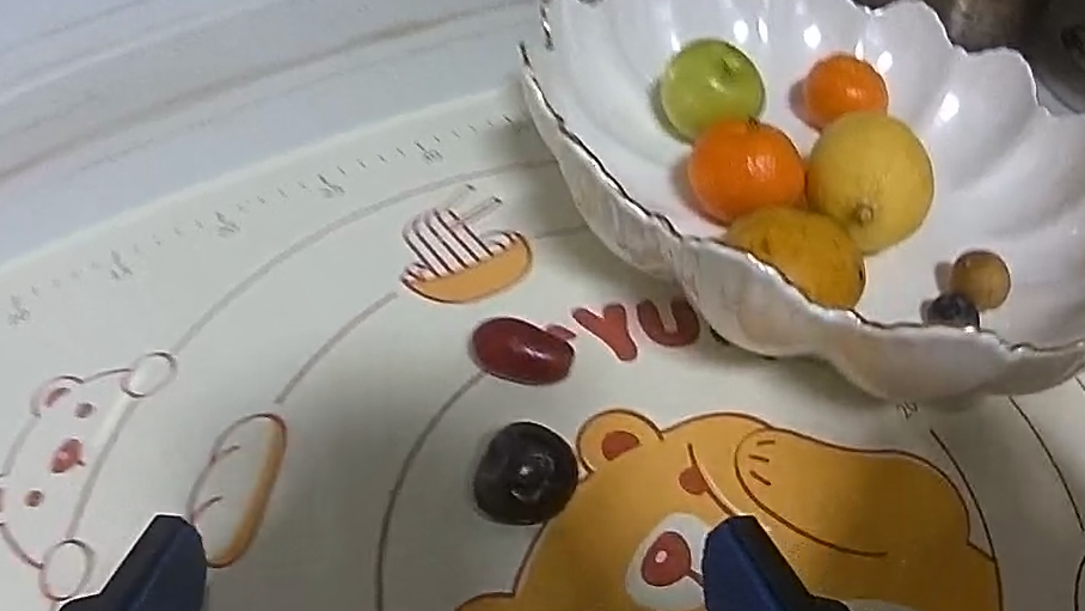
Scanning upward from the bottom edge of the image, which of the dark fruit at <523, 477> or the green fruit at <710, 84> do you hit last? The green fruit.
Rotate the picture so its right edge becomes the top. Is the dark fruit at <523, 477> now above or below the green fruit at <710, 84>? Below.
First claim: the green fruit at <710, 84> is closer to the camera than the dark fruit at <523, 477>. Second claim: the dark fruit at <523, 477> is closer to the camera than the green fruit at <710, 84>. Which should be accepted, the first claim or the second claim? The second claim.
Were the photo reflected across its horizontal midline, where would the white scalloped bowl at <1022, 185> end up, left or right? Right.
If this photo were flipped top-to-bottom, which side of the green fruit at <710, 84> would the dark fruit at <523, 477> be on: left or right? Left.
